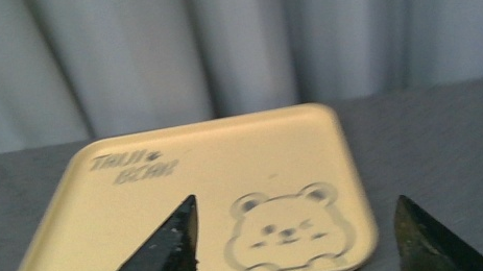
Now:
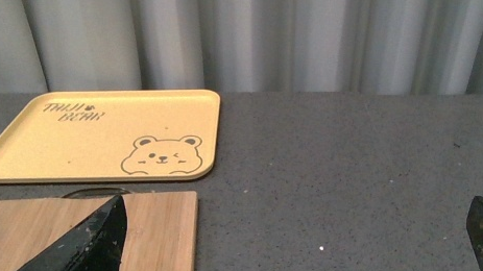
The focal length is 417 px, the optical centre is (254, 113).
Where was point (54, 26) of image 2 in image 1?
[86, 52]
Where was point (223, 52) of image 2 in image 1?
[321, 47]
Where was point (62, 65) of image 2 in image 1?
[104, 101]
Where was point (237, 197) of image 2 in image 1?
out of view
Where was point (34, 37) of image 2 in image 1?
[62, 69]
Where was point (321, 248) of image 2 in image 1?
out of view
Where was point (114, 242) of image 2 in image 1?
on the gripper
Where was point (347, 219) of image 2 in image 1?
out of view
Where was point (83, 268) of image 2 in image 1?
on the gripper
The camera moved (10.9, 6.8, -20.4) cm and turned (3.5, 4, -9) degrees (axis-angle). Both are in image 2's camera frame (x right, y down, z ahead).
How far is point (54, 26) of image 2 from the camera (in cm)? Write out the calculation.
Match in image 1: (86, 52)
Lens distortion: small
Without the rotation = (86, 52) rotated by (-3.5, -4, 9) degrees = (63, 48)
Parallax in y = 48 - 26 = 22 px
Pixels from centre = 48 - 113 = -65 px
Depth = (focal length × move down - pixels from centre × move ahead) / parallax = (417 × 6.8 - (-65) × (-20.4)) / 22 = (2835.6 - 1326) / 22 = 1509.6 / 22 = 68.6 cm
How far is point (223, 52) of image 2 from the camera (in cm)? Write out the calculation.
Match in image 1: (321, 47)
Lens distortion: small
Without the rotation = (321, 47) rotated by (-3.5, -4, 9) degrees = (298, 82)
Parallax in x = 298 - 223 = 75 px
Pixels from centre = 298 - 254 = 44 px
Depth = (focal length × move right - pixels from centre × move ahead) / parallax = (417 × 10.9 - 44 × (-20.4)) / 75 = (4545.3 - (-897.6)) / 75 = 5442.9 / 75 = 72.6 cm
